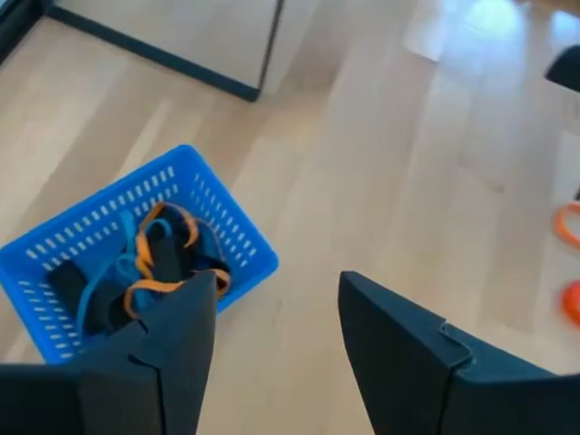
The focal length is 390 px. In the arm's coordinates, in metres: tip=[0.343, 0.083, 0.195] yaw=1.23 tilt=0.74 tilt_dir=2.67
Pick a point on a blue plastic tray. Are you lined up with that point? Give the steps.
Blue plastic tray: at (134, 261)
Spot straight below the gripper: (223, 346)
Gap right in the image ≈ -0.067 m
Gap up in the image ≈ 0.056 m
Image right, in the arm's axes = (cos(yaw), sin(yaw)) = (cos(1.23), sin(1.23)) = (0.334, 0.942)
Image up, in the arm's axes = (-sin(yaw), cos(yaw)) = (-0.942, 0.334)
Move = gap right × image right + gap up × image up = -0.067 × (0.334, 0.942) + 0.056 × (-0.942, 0.334) = (-0.075, -0.044) m
Target = tip + move = (0.343, 0.083) + (-0.075, -0.044) = (0.268, 0.039) m
Distance to move = √((-0.075)² + (-0.044)²) = 0.087 m
Lined up (within 0.02 m)? 0.087 ≥ 0.02, so no
